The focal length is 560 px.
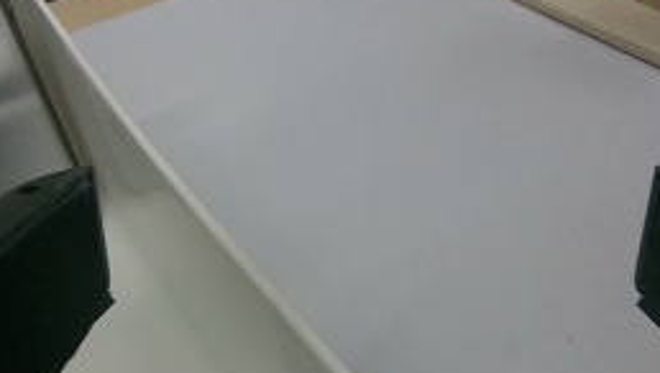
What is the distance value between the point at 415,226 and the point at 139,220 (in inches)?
4.97

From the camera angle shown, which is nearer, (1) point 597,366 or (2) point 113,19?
(1) point 597,366

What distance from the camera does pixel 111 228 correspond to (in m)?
0.26

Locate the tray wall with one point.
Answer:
(170, 210)

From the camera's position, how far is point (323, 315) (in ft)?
0.77

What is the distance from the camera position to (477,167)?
301 millimetres

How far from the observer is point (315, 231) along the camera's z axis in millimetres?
265

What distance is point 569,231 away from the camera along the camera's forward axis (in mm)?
272

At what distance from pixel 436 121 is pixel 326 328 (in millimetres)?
151

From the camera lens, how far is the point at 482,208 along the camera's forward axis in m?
0.28

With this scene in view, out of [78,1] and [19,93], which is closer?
[19,93]

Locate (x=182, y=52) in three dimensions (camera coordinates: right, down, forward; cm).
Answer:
(-10.0, -9.1, 37.0)

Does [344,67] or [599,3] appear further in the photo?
[599,3]

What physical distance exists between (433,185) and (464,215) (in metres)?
0.02

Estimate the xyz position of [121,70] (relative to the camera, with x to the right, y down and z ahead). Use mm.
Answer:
(-135, -76, 354)

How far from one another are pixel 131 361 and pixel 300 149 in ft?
0.45

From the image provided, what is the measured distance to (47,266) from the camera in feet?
0.24

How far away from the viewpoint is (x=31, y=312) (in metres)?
0.07
